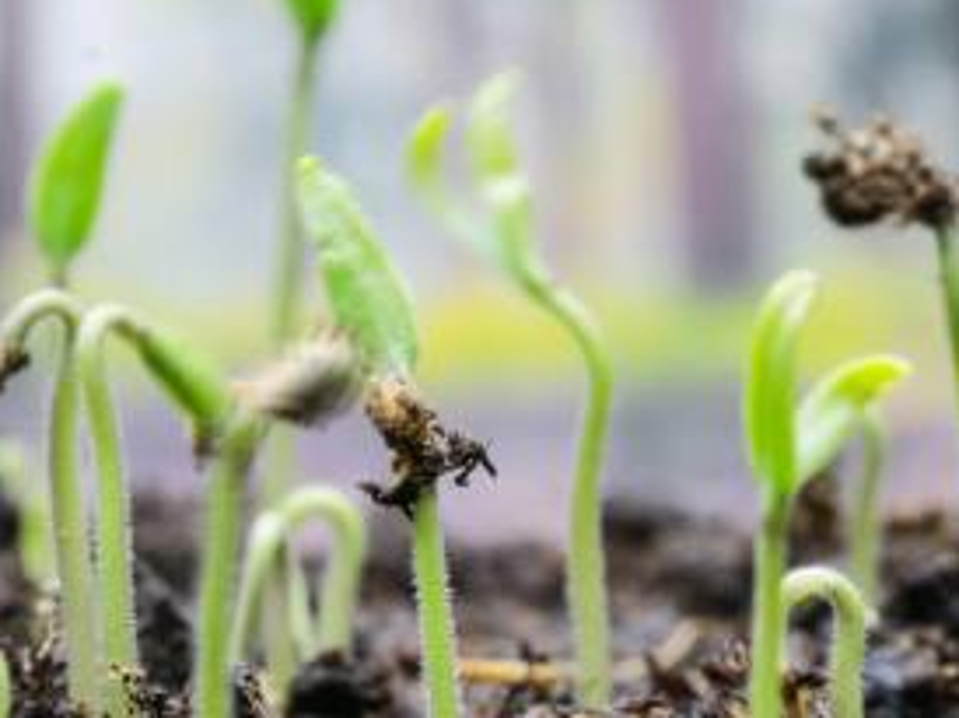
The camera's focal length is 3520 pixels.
From end to end, how long is the tall sprout near (561,306)? In centimeters, please. 4.6
Find the distance between the sprout near (411,453) and the emerging shoot near (782,474). In centimeters, please. 3.0
Which one is closer to the lens, the tall sprout near (561,306) or the emerging shoot near (782,474), in this image? emerging shoot
How much distance lies between the tall sprout near (561,306) and the green stem near (218,709), point to point? In centimeters, please. 5.3
